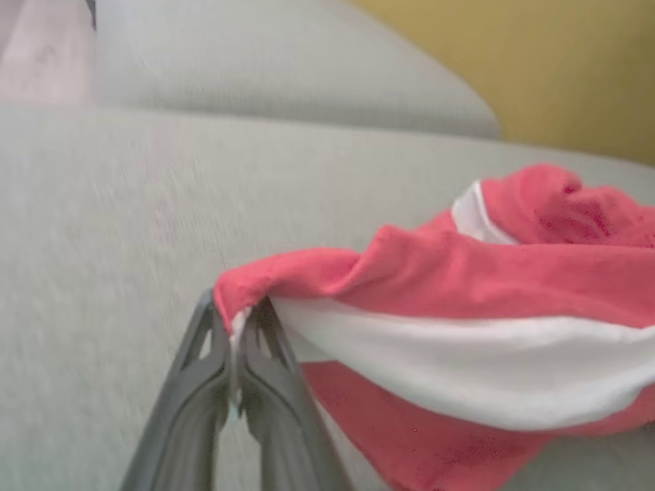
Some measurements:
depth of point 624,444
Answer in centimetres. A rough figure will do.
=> Somewhere near 22 cm.
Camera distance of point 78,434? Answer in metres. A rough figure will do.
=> Roughly 0.13 m from the viewpoint.
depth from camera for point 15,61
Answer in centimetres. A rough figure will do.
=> About 113 cm.
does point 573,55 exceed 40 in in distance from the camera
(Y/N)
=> N
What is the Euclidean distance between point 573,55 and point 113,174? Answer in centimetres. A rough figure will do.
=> Around 69 cm, point to point.
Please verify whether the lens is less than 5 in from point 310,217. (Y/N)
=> N
